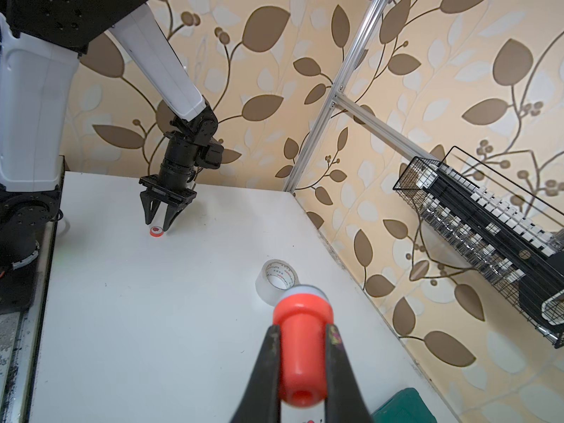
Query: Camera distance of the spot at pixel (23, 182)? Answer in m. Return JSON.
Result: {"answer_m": 0.349}
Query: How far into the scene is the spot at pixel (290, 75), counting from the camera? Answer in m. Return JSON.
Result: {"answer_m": 0.779}
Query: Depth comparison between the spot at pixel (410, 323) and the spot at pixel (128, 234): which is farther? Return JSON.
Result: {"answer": "spot at pixel (410, 323)"}
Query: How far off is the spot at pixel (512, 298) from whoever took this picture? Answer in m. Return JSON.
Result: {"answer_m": 0.369}
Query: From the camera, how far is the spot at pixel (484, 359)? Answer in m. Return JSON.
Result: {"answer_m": 0.525}
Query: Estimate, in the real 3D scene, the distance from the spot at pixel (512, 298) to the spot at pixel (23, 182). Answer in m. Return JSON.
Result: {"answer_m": 0.753}
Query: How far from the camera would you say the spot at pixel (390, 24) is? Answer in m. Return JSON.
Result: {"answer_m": 0.709}
